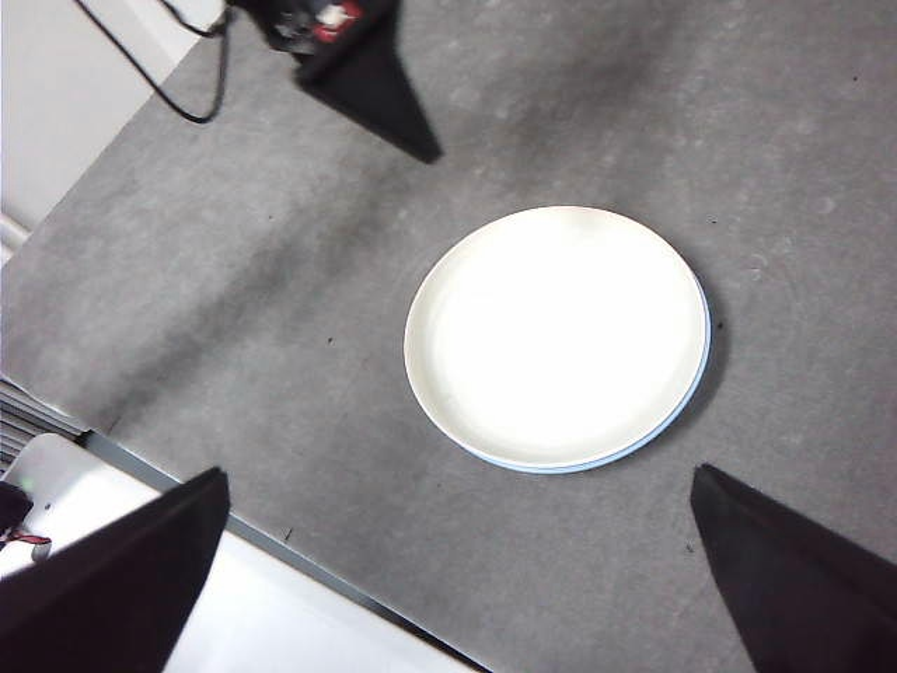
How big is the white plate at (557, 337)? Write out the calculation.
Real size ≈ 20.1 cm
Opposite edges: (454, 442), (659, 237)
Apparent size = √((659 − 454)² + (442 − 237)²) = 290 px
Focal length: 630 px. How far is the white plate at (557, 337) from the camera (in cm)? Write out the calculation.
Distance = focal length × real size / apparent size = 630 × 20.1 / 290 = 43.7 cm
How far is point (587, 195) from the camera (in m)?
0.514
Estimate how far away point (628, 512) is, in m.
0.384
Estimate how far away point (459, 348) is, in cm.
46.6
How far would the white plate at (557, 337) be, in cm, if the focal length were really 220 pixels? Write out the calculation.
Distance = focal length × real size / apparent size = 220 × 20.1 / 290 = 15.2 cm
